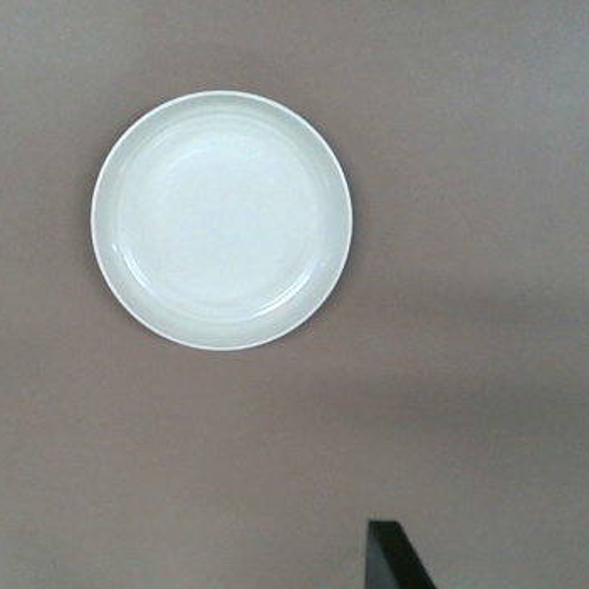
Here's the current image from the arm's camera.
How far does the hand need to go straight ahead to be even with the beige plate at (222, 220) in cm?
about 36.0 cm
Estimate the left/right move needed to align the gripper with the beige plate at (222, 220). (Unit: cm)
right: 1.3 cm
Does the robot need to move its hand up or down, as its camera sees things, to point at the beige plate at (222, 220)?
up
